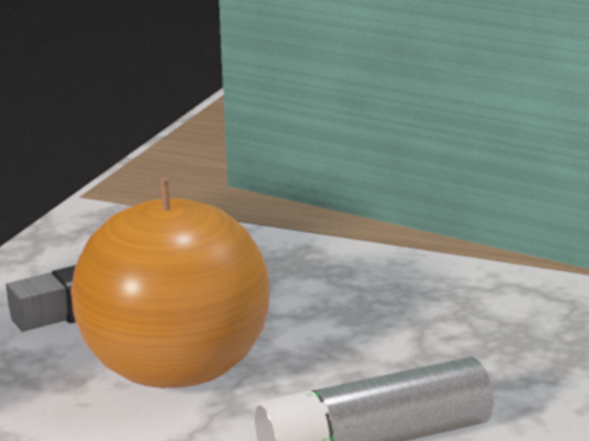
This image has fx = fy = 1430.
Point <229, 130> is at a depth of 613 mm.
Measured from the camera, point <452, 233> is 570 mm away.
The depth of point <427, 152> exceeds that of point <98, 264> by 120 mm.
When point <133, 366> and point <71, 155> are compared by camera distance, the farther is point <71, 155>.
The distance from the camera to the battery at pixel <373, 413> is 419 mm.
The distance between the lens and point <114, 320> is 438 mm.
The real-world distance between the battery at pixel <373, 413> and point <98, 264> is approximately 97 mm.
